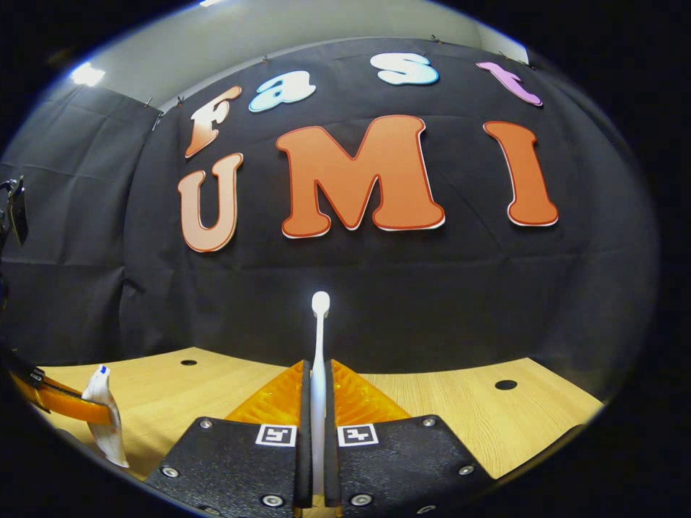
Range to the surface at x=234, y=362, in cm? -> 53.0 centimetres
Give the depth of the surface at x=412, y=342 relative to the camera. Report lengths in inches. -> 18.1 inches
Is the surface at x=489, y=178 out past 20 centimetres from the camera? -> yes
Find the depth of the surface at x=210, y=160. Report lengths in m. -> 0.513 metres
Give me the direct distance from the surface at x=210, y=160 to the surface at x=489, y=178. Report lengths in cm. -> 70.0 centimetres
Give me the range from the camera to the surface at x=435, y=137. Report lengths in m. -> 0.390 metres
